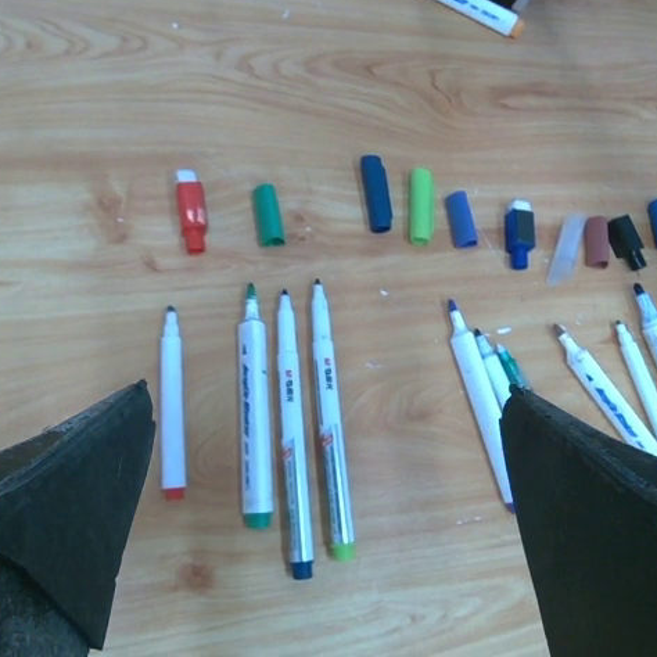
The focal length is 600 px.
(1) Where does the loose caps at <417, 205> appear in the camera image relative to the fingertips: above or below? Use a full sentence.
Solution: The loose caps at <417, 205> appears above the fingertips in the camera image.
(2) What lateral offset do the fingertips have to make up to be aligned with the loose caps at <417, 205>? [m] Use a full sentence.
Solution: Centering the tool tip on the loose caps at <417, 205> calls for a sideways translation of 0.046 meters to the right.
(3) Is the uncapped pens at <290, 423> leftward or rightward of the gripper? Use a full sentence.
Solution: With the gripper as reference, the uncapped pens at <290, 423> sits to the left.
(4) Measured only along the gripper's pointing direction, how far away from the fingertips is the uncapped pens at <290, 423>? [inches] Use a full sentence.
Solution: To be level with the uncapped pens at <290, 423>, the gripper must still advance 2.2 inches.
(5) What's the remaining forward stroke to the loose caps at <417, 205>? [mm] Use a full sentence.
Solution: In the gripper's forward direction, the gap from the tips to the loose caps at <417, 205> measures 174 millimeters.
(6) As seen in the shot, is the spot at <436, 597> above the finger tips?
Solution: No.
